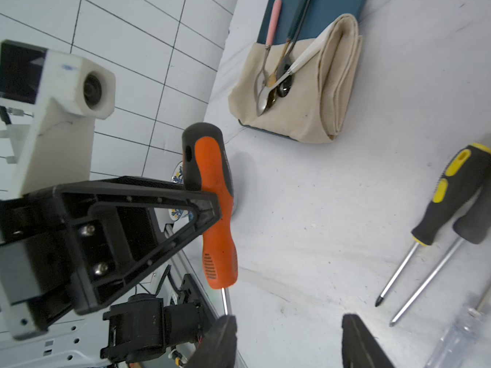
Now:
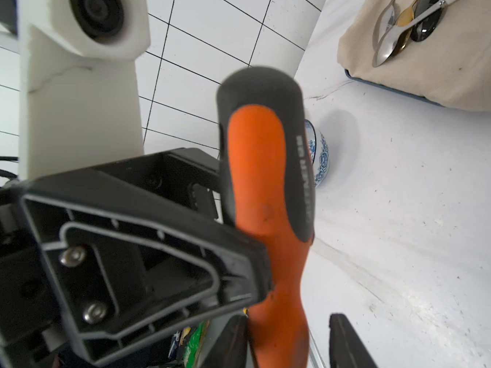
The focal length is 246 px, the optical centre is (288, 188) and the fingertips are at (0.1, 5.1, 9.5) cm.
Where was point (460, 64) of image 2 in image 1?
[305, 112]
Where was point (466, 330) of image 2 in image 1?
[339, 300]
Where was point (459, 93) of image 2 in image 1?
[306, 132]
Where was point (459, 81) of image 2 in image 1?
[306, 123]
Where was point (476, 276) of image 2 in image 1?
[338, 257]
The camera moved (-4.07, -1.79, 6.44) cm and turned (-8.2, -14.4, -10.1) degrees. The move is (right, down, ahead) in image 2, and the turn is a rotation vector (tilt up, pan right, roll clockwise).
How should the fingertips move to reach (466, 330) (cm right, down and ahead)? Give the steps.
Same point in image 1: (339, 300)
Lens distortion: small
Corrected for the turn = (339, 300) rotated by (8.2, 14.4, 10.1) degrees = (385, 279)
Disparity in x = 385 − 466 = -81 px
Pixels from centre = 385 − 288 = 97 px
Depth = (focal length × move right − pixels from centre × move ahead) ÷ disparity = (246 × (-4.07) − 97 × 6.44) ÷ (-81) = (-1001.22 − 624.68) ÷ (-81) = -1625.9 ÷ (-81) = 20.1 cm
Right of the camera ≈ 14.7 cm
Down from the camera ≈ 11.0 cm
From the fingertips = (right, down, depth) − fingertips = (14.7, 11.0, 20.1) − (0.1, 5.1, 9.5) = (14.6, 5.9, 10.6) cm
Between the fingers? no
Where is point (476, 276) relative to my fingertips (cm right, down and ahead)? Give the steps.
Same point in image 1: (338, 257)
Lens distortion: small
Corrected for the turn = (338, 257) rotated by (8.2, 14.4, 10.1) degrees = (393, 238)
Disparity in x = 393 − 476 = -83 px
Pixels from centre = 393 − 288 = 105 px
Depth = (focal length × move right − pixels from centre × move ahead) ÷ disparity = (246 × (-4.07) − 105 × 6.44) ÷ (-83) = (-1001.22 − 676.2) ÷ (-83) = -1677.42 ÷ (-83) = 20.2 cm
Right of the camera ≈ 15.5 cm
Down from the camera ≈ 6.8 cm
From the fingertips = (right, down, depth) − fingertips = (15.5, 6.8, 20.2) − (0.1, 5.1, 9.5) = (15.4, 1.7, 10.7) cm
Between the fingers? no
